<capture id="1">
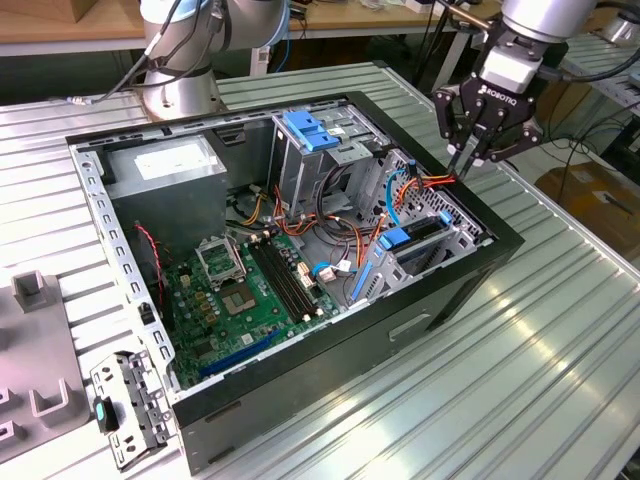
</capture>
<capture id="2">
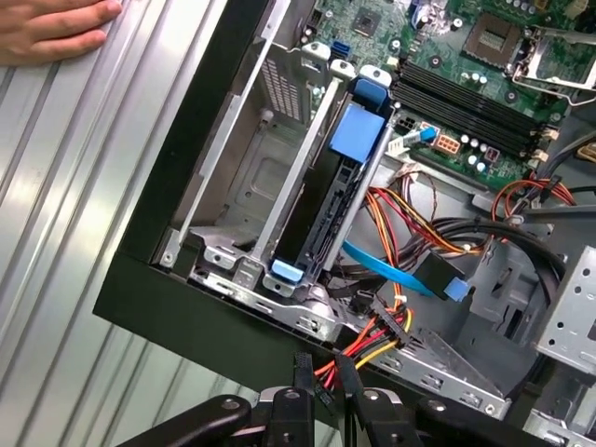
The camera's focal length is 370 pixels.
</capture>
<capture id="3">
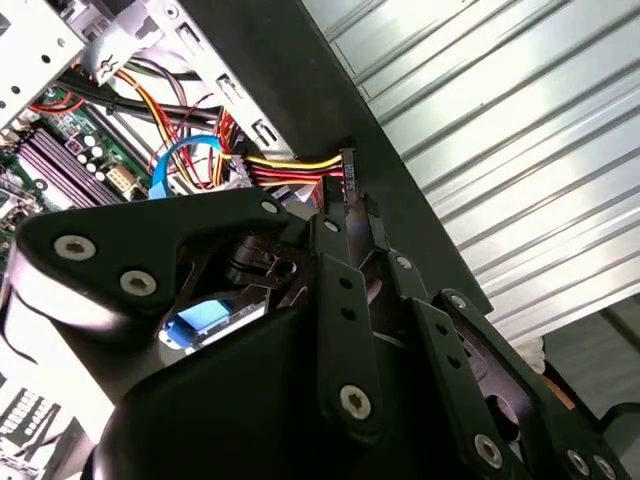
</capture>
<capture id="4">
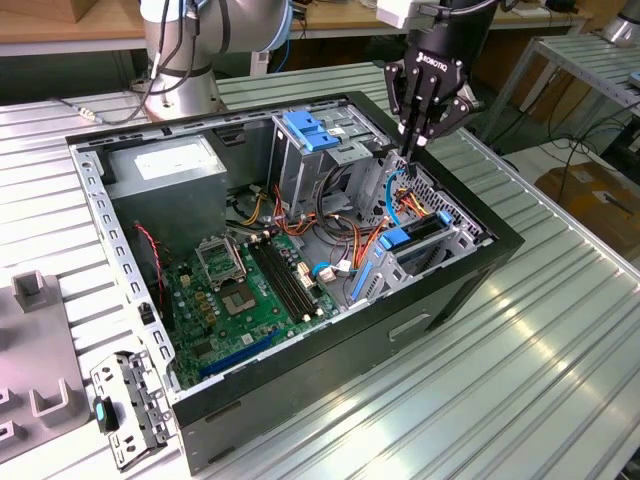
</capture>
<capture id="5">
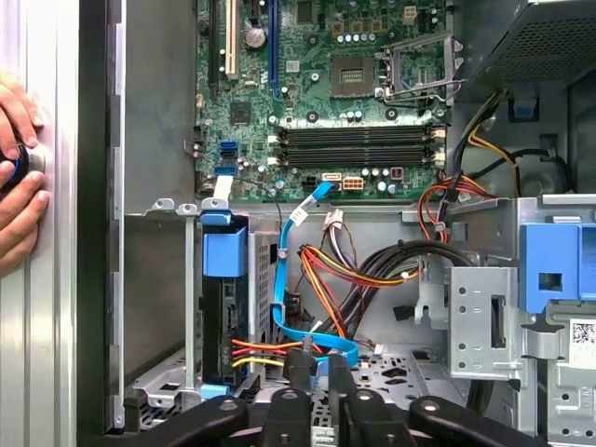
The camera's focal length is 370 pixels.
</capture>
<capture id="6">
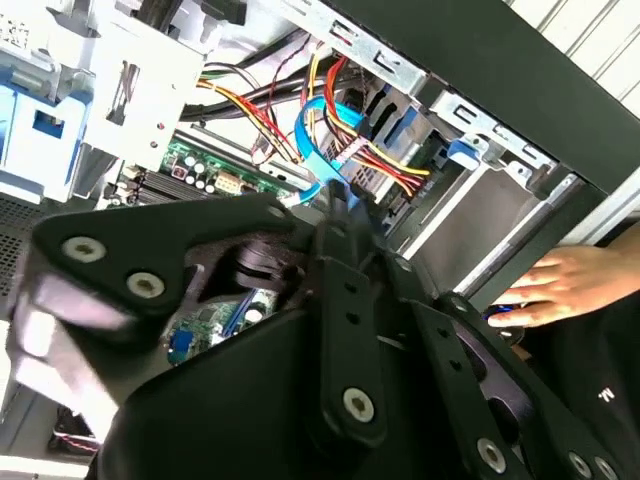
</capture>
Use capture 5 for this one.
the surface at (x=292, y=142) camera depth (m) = 0.355
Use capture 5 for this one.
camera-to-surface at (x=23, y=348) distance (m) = 0.422
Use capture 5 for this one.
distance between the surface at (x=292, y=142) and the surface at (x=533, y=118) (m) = 0.225
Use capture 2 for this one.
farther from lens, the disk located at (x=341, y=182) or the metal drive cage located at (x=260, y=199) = metal drive cage
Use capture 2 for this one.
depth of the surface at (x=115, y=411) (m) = 0.367
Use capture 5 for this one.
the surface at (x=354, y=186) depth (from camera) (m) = 0.345
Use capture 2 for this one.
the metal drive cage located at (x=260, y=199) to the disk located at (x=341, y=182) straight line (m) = 0.162
